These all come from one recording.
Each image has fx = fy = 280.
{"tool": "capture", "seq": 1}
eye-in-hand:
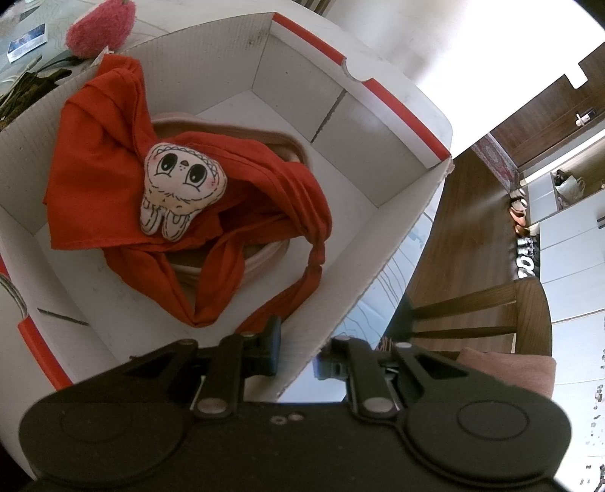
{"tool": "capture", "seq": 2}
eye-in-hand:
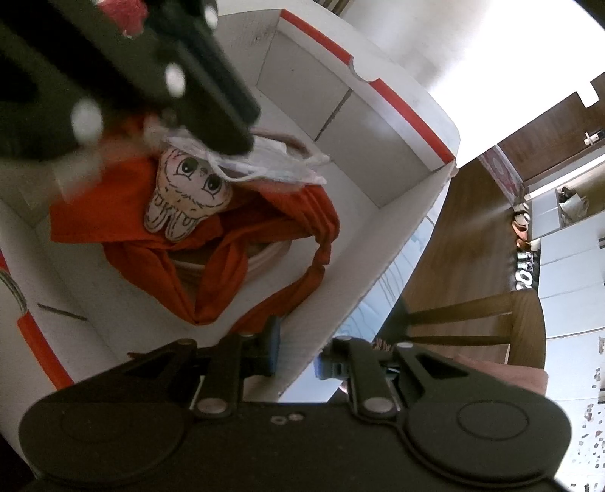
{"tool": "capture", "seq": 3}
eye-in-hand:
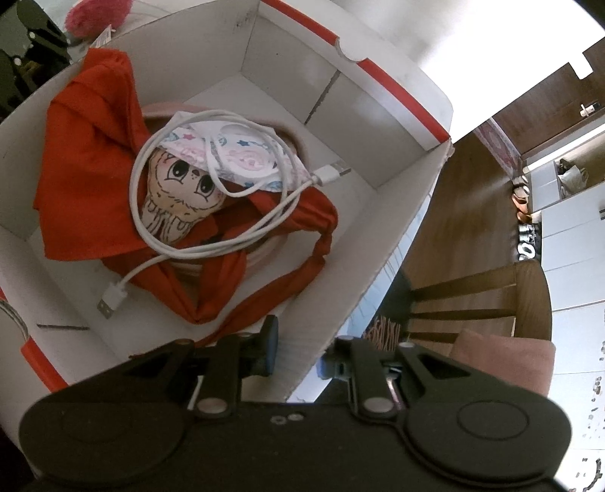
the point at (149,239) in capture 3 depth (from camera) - 13.8 centimetres
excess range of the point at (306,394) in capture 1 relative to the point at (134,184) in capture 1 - 7.9 centimetres
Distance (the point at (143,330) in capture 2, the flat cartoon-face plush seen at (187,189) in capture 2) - 11.2 centimetres
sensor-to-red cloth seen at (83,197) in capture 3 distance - 11.1 centimetres
